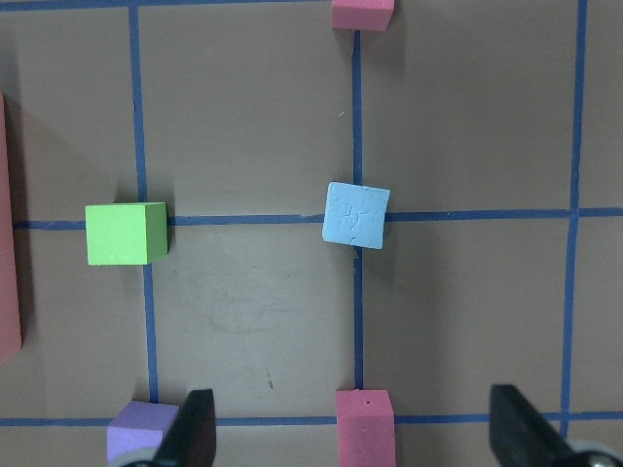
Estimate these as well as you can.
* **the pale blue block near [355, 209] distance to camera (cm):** 45
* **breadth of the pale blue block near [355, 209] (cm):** 6
